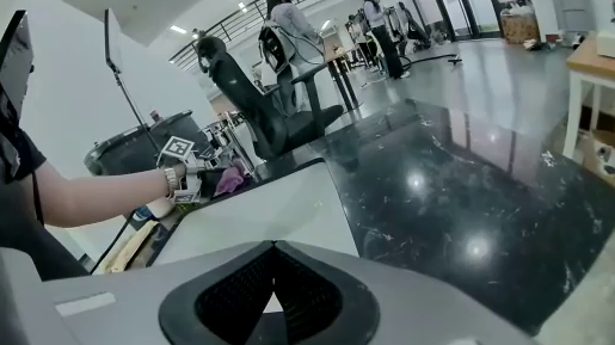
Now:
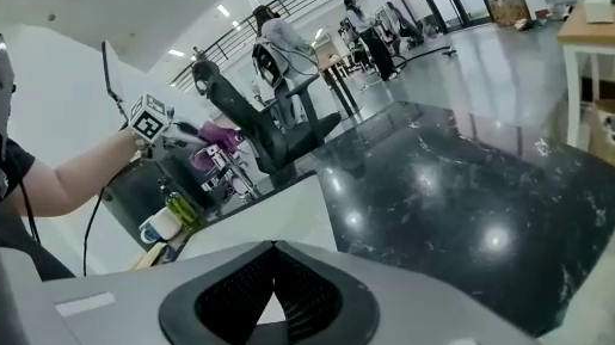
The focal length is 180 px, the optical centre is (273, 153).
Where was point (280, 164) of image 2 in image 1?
[279, 150]
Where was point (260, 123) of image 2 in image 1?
[262, 107]
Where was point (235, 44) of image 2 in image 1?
[240, 26]
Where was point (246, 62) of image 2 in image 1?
[249, 46]
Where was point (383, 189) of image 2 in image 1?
[398, 181]
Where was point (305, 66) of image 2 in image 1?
[311, 54]
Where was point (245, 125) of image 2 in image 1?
[245, 108]
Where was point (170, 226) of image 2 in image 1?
[163, 205]
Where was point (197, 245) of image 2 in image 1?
[191, 227]
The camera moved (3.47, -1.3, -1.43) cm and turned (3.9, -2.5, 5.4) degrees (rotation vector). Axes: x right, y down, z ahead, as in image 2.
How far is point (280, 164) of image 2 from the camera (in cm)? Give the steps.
Same point in image 1: (279, 150)
Lens distortion: small
With the camera's turn undone = (279, 150) rotated by (-3.9, 2.5, -5.4) degrees = (287, 161)
Parallax in x = 287 - 280 = 7 px, too small to triangulate
Depth ≈ 102.0 cm
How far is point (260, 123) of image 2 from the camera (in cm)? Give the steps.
Same point in image 1: (262, 107)
Lens distortion: small
With the camera's turn undone = (262, 107) rotated by (-3.9, 2.5, -5.4) degrees = (266, 121)
Parallax in x = 266 - 260 = 6 px, too small to triangulate
Depth ≈ 95.7 cm
